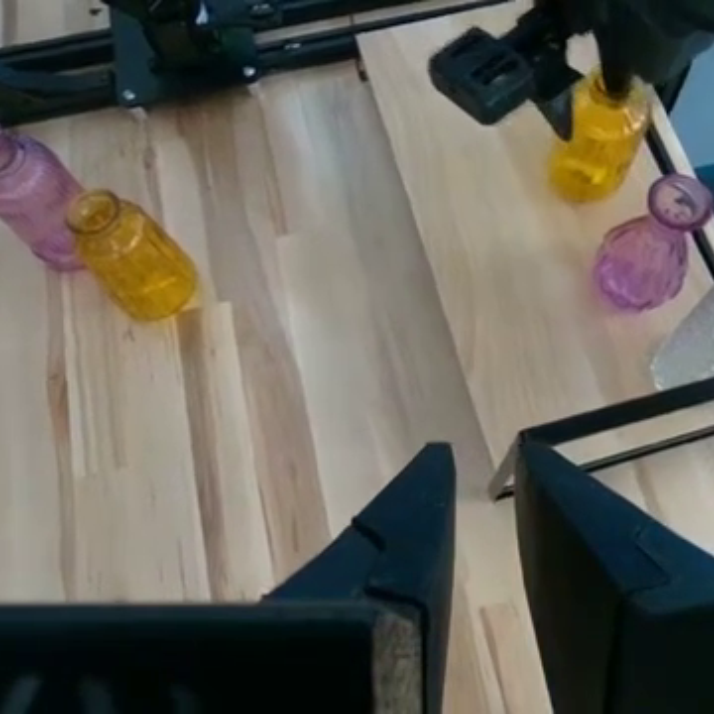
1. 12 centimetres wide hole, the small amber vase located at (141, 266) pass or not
Yes.
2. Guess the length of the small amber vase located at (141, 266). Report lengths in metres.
Roughly 0.112 metres.
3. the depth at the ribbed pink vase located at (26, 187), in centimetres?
It's 44.5 centimetres away.
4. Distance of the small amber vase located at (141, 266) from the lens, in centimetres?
That's 45.5 centimetres.
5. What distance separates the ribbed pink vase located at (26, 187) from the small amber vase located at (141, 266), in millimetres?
Straight line: 95 millimetres.
